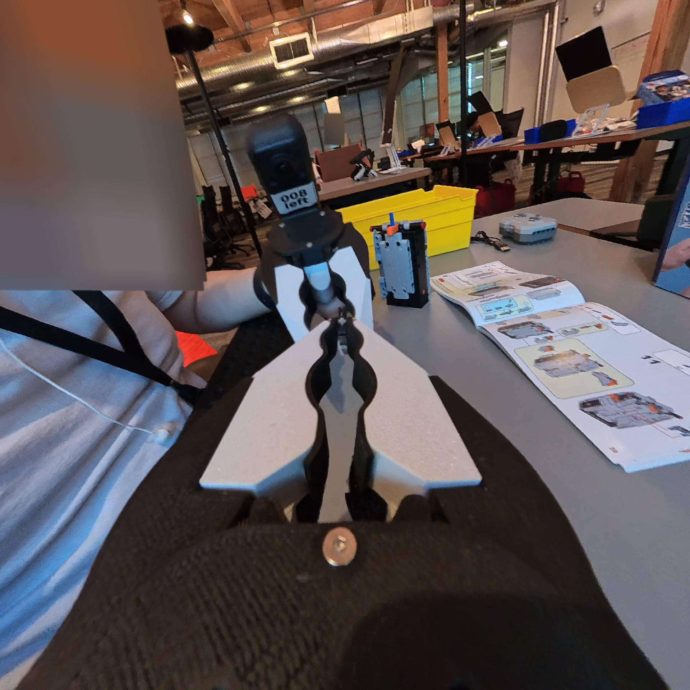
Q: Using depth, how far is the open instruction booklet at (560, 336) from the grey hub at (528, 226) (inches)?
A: Roughly 12.6 inches
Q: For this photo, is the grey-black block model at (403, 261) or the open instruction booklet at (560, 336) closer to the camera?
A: The open instruction booklet
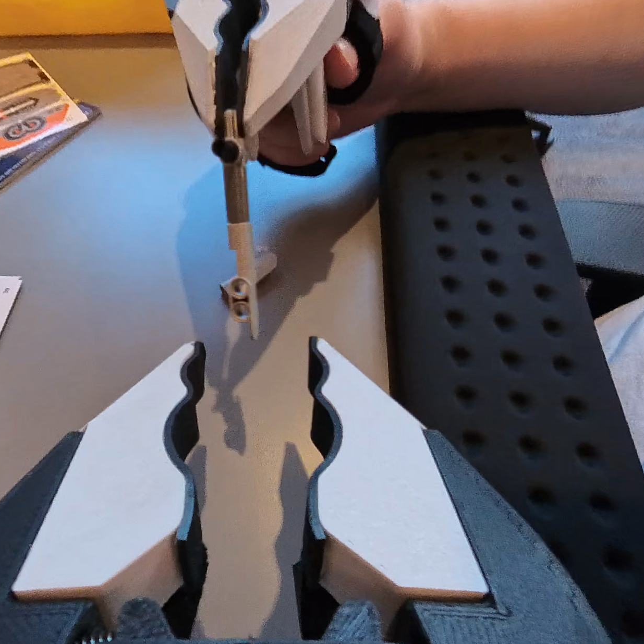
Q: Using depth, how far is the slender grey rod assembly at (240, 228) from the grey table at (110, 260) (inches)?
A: Roughly 6.3 inches
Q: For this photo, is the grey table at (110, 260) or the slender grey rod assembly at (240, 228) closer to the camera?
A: The slender grey rod assembly
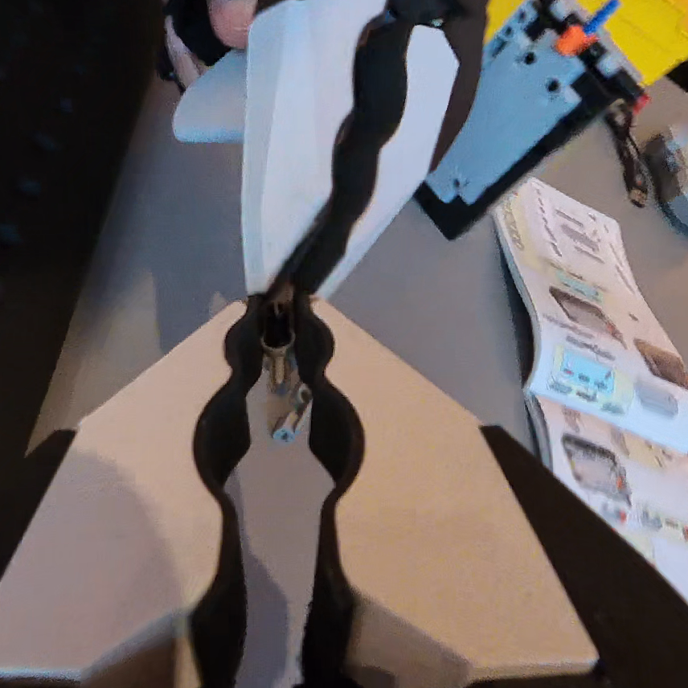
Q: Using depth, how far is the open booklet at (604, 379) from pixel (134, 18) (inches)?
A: Roughly 11.3 inches
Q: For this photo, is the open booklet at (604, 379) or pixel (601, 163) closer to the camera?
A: The open booklet at (604, 379)
